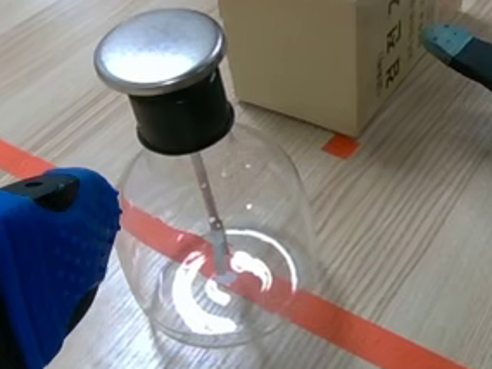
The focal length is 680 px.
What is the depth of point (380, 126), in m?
0.437
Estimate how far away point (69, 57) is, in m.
0.507
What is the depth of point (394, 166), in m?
0.412
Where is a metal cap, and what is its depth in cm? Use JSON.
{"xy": [159, 52], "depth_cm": 24.6}
